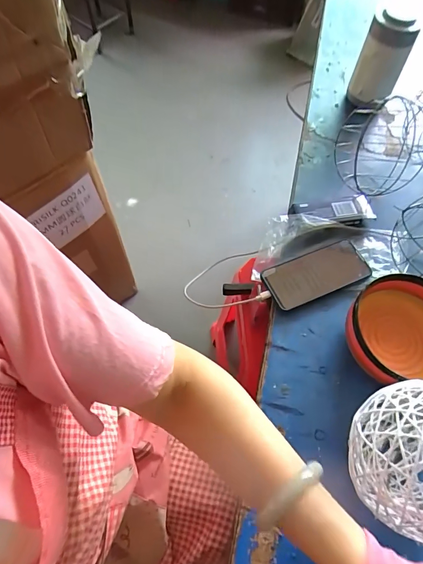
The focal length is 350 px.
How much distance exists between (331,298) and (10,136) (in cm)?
63.4

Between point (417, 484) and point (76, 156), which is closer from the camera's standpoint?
point (417, 484)

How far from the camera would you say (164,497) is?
47.3cm

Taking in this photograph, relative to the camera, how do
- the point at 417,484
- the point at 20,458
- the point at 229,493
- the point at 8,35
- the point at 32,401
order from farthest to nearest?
the point at 8,35 > the point at 229,493 > the point at 417,484 > the point at 32,401 > the point at 20,458

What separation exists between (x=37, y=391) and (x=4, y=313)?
0.237 feet

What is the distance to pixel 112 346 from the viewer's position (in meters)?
0.252

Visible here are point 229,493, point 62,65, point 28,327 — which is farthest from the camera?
point 62,65

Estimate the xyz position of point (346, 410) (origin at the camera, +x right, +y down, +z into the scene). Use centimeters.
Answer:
(17.7, 16.9, 44.3)

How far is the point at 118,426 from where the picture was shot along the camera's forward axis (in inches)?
19.21

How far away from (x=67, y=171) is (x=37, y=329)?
0.679 meters

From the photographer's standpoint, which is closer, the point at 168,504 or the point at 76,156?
the point at 168,504

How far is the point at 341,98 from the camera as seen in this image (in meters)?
0.836

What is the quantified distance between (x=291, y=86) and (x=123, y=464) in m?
2.354

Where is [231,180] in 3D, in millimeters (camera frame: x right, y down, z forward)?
(88, -438, 1575)

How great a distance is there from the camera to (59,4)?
0.621 m

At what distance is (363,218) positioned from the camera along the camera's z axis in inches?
23.47

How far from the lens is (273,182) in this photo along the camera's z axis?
155.3 centimetres

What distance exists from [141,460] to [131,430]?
4.5cm

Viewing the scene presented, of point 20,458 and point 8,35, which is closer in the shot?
point 20,458

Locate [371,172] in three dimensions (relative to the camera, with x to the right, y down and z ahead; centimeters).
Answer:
(30.9, -20.8, 68.3)

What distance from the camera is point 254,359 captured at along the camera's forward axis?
725 millimetres

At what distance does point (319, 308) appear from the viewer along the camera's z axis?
52.1cm

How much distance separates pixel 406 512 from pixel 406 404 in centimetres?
9.5
